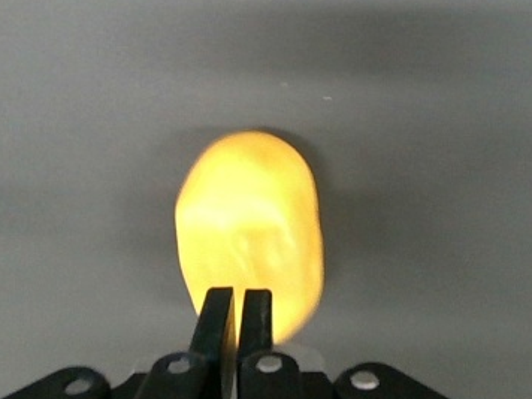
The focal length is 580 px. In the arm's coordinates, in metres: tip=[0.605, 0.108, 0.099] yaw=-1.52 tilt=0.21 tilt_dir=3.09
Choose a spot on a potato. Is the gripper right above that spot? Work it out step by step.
Potato: pixel (250, 230)
Where the gripper would land: (250, 266)
Gap right in the image ≈ 0.001 m
Gap up in the image ≈ 0.013 m
Image right, in the arm's axes = (cos(yaw), sin(yaw)) = (cos(-1.52), sin(-1.52)) = (0.051, -0.999)
Image up, in the arm's axes = (-sin(yaw), cos(yaw)) = (0.999, 0.051)
Move = gap right × image right + gap up × image up = 0.001 × (0.051, -0.999) + 0.013 × (0.999, 0.051) = (0.013, 0.000) m
Target = tip + move = (0.605, 0.108) + (0.013, 0.000) = (0.618, 0.108) m
Length of the move = √(0.013² + 0.000²) = 0.013 m
Lined up (within 0.02 m)? 0.013 < 0.02, so yes
